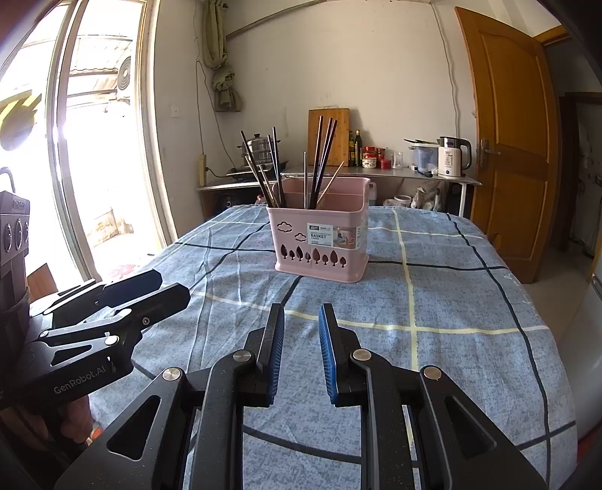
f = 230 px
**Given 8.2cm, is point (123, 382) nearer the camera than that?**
no

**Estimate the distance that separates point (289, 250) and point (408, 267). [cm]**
Close to 19.8cm.

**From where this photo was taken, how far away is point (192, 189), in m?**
Looks like 1.458m.

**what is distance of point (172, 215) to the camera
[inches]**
I'd say 52.8in.

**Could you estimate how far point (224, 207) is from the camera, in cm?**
About 162.7cm.

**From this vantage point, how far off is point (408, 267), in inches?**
I'd estimate 13.8in.

